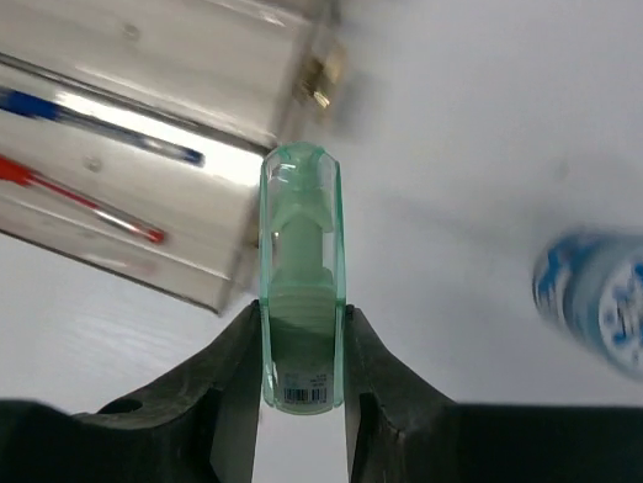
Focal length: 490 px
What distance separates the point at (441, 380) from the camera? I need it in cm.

Approximately 28.4 cm.

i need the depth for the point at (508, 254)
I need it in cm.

Approximately 27.5 cm.

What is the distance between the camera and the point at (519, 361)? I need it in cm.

Approximately 28.0 cm.

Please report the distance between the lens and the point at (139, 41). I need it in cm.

Approximately 27.5 cm.

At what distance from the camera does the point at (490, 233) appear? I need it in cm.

Approximately 27.5 cm.

